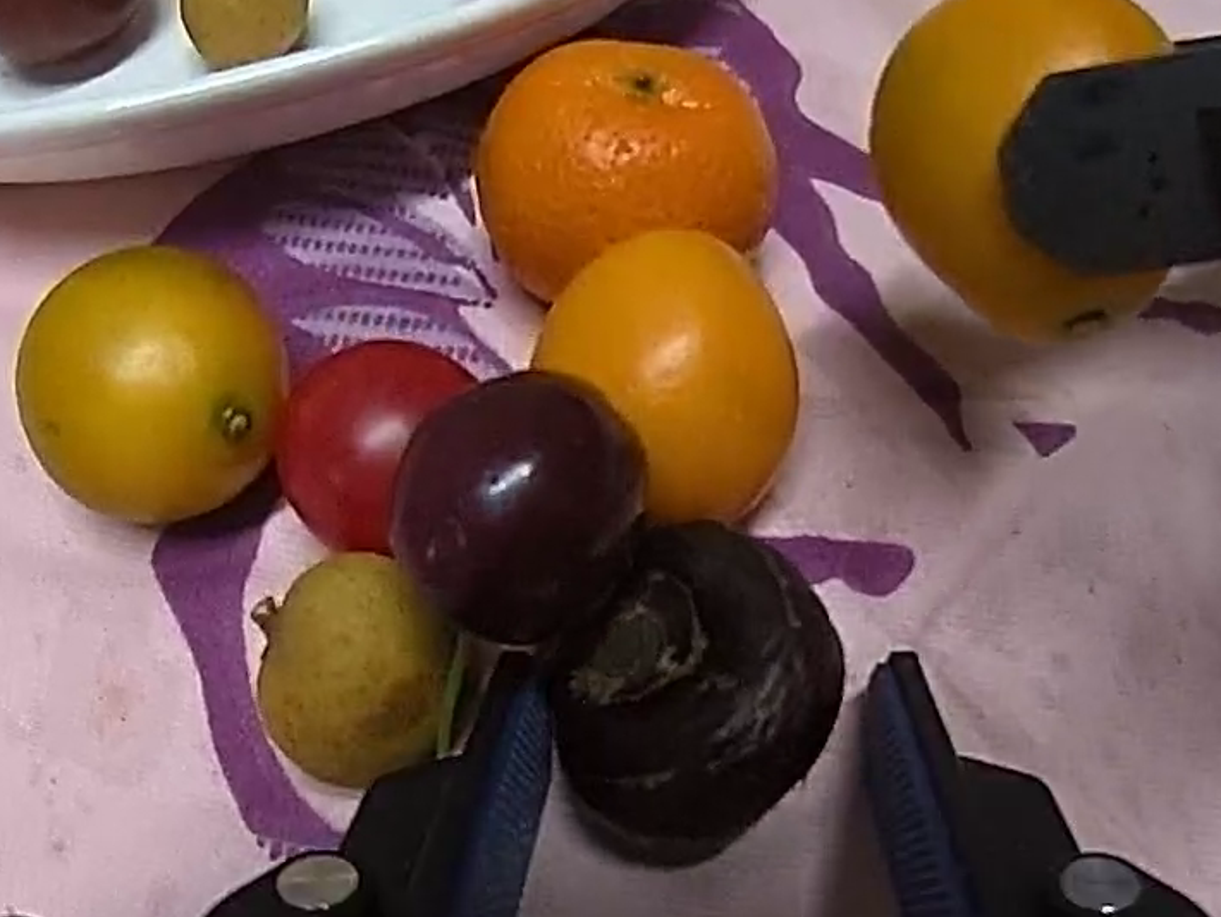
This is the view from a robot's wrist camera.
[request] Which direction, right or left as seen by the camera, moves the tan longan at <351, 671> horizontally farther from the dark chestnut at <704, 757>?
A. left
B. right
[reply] A
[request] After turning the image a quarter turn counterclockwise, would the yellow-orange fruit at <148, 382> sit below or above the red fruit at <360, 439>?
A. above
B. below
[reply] B
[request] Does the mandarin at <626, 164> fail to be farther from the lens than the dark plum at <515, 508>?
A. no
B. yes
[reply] A
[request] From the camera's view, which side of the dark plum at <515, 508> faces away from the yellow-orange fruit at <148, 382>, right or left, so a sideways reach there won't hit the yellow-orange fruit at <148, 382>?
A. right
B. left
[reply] A
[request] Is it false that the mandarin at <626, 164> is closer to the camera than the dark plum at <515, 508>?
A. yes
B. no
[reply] A
